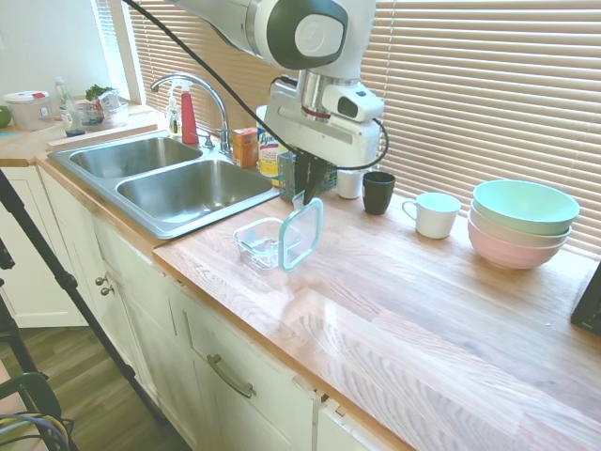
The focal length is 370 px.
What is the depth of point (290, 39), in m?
0.41
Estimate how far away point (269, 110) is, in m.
0.60
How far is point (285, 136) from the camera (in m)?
0.60
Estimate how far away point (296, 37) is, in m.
0.41
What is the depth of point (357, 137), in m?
0.52
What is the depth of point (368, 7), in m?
0.46
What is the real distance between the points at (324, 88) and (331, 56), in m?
0.06
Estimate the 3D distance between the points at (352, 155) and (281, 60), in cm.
17.2
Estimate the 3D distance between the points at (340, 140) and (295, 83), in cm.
11.9
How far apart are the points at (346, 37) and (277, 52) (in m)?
0.09
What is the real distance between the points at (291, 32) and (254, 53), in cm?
8.0
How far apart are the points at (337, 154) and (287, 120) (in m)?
0.10
